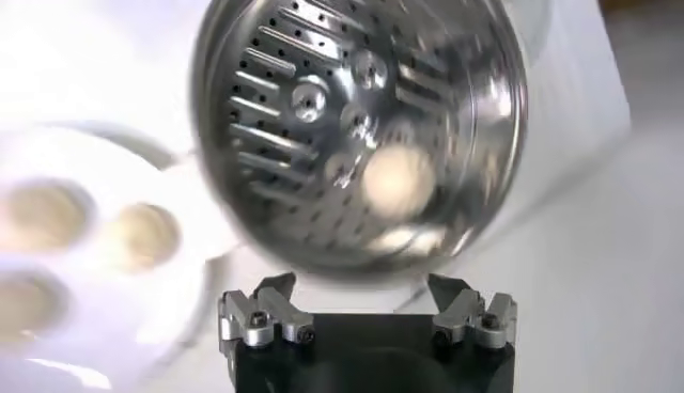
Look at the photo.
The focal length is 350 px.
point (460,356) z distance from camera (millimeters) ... 140
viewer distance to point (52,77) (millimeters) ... 406
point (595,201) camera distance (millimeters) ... 669
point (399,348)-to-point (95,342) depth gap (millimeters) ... 286
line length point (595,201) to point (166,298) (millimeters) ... 757
